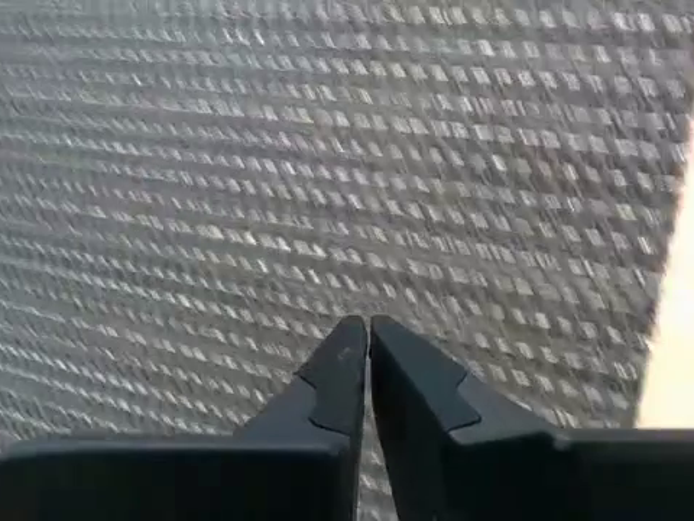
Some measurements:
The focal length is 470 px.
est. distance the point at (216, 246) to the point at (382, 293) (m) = 0.052
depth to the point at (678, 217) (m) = 0.114
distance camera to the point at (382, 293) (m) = 0.130
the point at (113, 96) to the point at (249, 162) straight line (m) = 0.055
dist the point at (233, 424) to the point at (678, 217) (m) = 0.131
